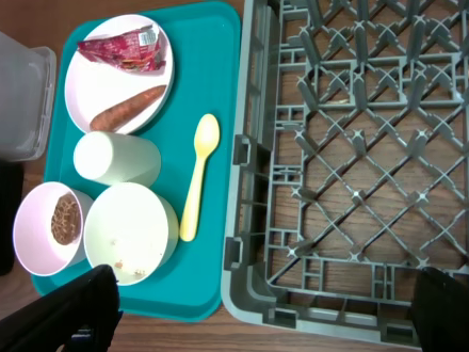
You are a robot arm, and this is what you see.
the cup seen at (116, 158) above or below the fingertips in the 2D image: Above.
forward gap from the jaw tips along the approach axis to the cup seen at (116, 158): 28.3 centimeters.
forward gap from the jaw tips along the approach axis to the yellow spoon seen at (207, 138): 33.6 centimeters.
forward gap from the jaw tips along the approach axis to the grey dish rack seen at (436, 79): 28.5 centimeters.
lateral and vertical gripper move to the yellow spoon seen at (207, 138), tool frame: Left 7.4 centimeters, down 8.7 centimeters.
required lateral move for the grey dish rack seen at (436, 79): Right.
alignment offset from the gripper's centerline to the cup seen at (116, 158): Left 16.9 centimeters, down 9.1 centimeters.
